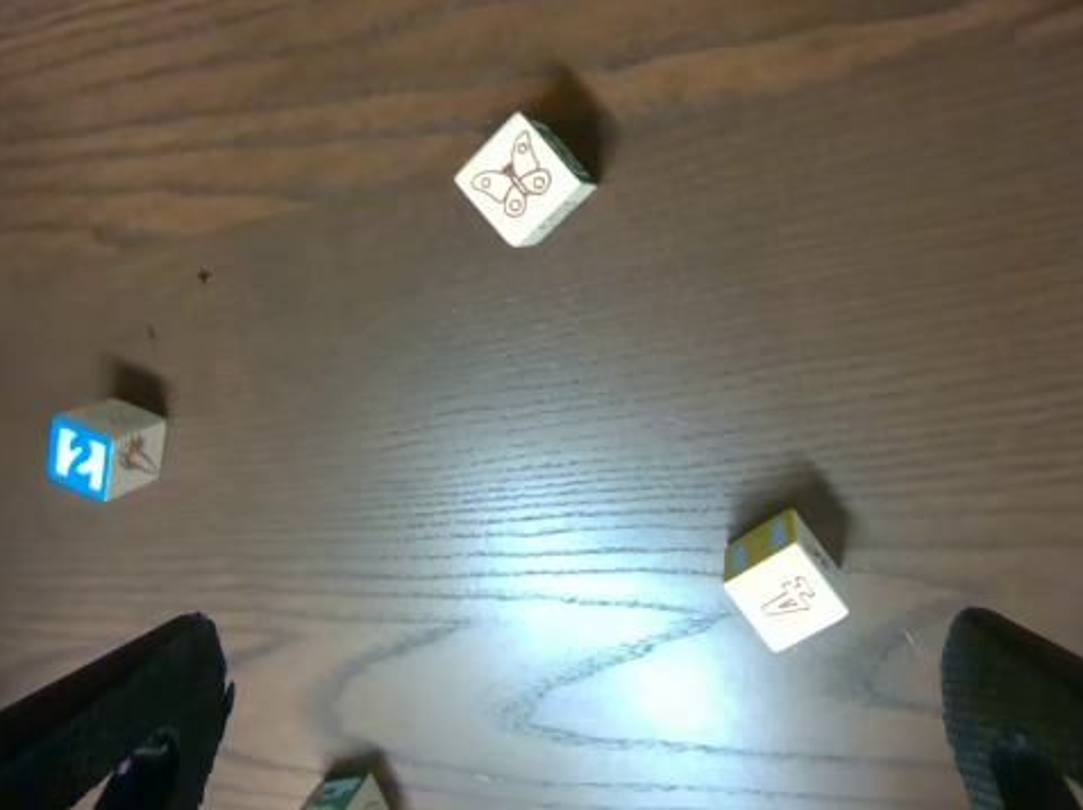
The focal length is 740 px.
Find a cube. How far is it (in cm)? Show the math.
Position in the image: (525, 182)
Edge pixels: (484, 217), (562, 144)
Span in the image = √((562 - 484)² + (217 - 144)²) = 107 px
True span ≈ 3.3 cm
Distance from the camera = focal length · true span / span in the image = 740 · 3.3 / 107 = 22.8 cm
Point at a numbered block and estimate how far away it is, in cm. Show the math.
Position in the image: (107, 436)
Edge pixels: (106, 400), (106, 500)
Span in the image = 500 - 400 = 100 px
True span ≈ 4.3 cm
Distance from the camera = focal length · true span / span in the image = 740 · 4.3 / 100 = 31.8 cm
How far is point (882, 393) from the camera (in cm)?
24.9
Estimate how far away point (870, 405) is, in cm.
25.1
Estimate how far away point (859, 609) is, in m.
0.269
